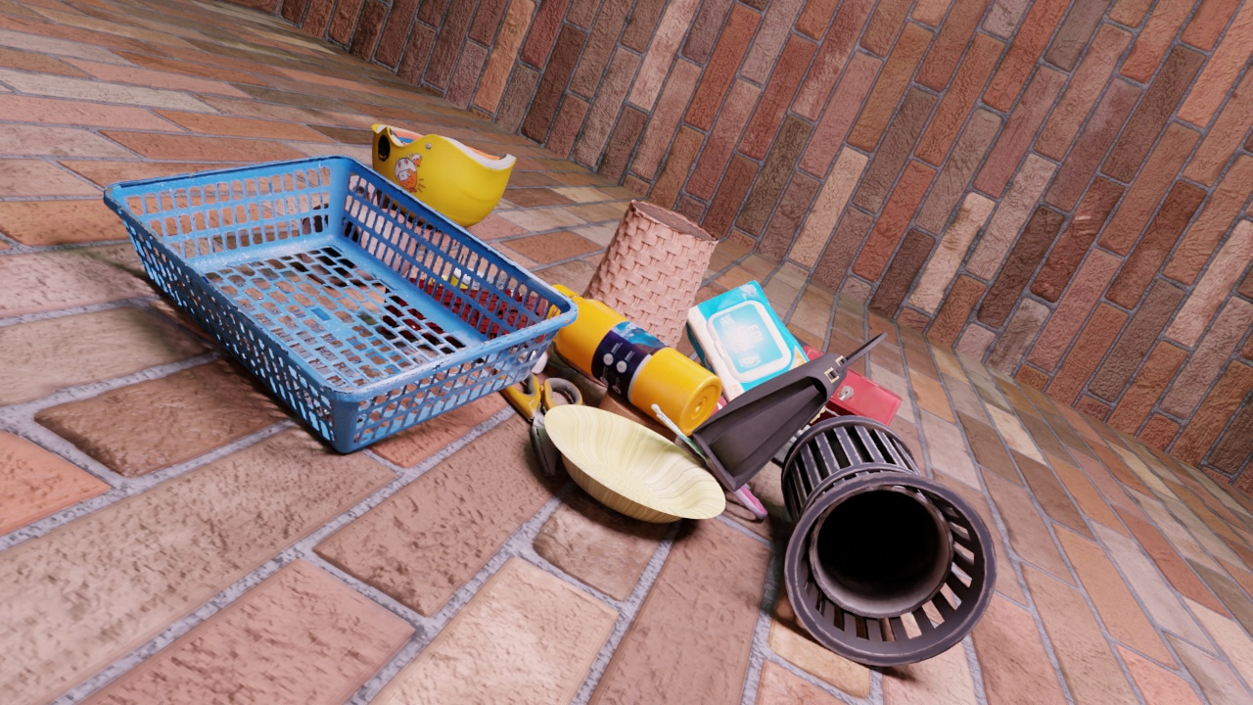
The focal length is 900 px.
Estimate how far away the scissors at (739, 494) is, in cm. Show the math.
Opposite edges: (655, 404), (766, 517)
Real size across the view ≈ 16.3 cm
Size in pixels = √((766 - 655)² + (517 - 404)²) = 158 px
Depth = focal length × real size / size in pixels = 900 × 16.3 / 158 = 92.8 cm
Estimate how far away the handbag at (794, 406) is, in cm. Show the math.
Opposite edges: (714, 475), (885, 333)
Real size across the view ≈ 22.8 cm
Size in pixels = √((885 - 714)² + (475 - 333)²) = 222 px
Depth = focal length × real size / size in pixels = 900 × 22.8 / 222 = 92.4 cm
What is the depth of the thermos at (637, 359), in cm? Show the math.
Opposite edges: (554, 287), (721, 394)
Real size across the view ≈ 22.3 cm
Size in pixels = √((721 - 554)² + (394 - 287)²) = 198 px
Depth = focal length × real size / size in pixels = 900 × 22.3 / 198 = 101.4 cm
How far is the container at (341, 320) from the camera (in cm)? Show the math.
Opposite edges: (106, 190), (575, 314)
Real size across the view ≈ 43.5 cm
Size in pixels = √((575 - 106)² + (314 - 190)²) = 485 px
Depth = focal length × real size / size in pixels = 900 × 43.5 / 485 = 80.7 cm
